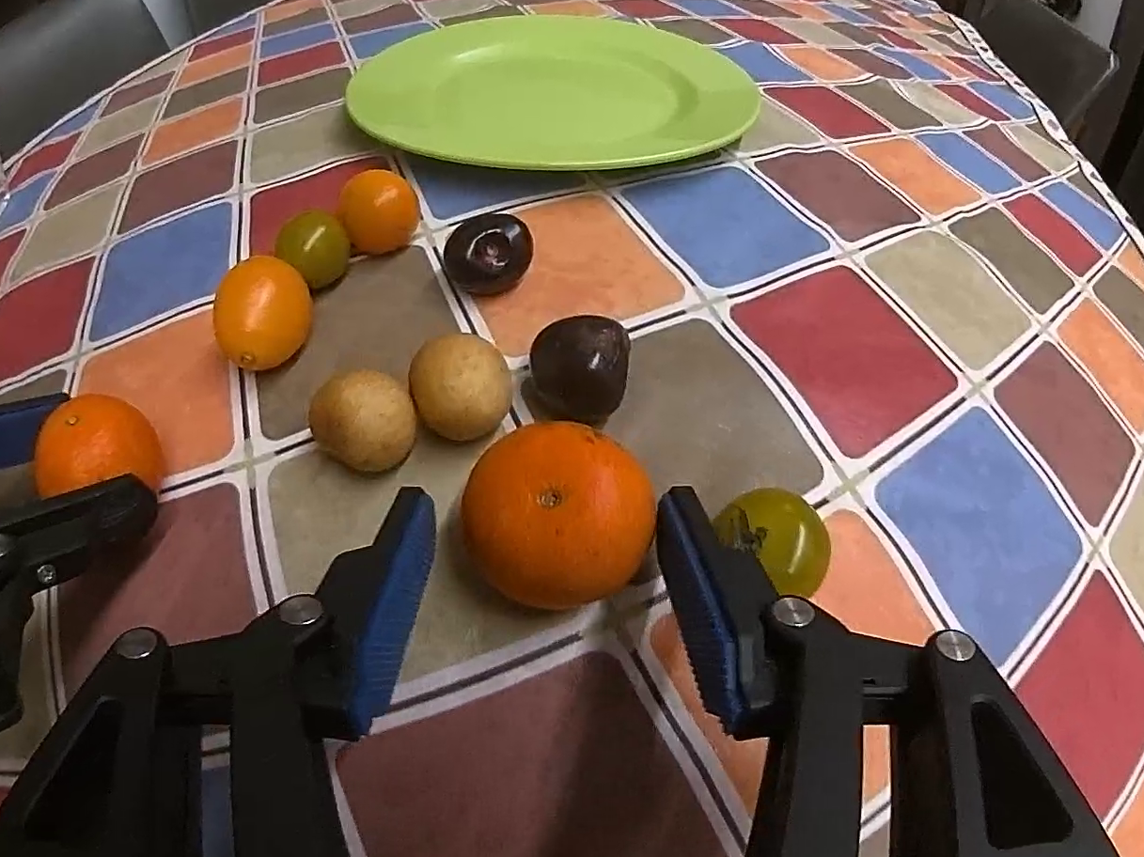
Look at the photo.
Prompt: Which arrow key, right or left, moves a cursor on this image from the orange at (560, 508) toward the green tomato at (774, 525)?
Response: right

Prompt: If I drag the green tomato at (774, 525) straight toward the orange at (560, 508), which way does it move in the image, left or right?
Response: left

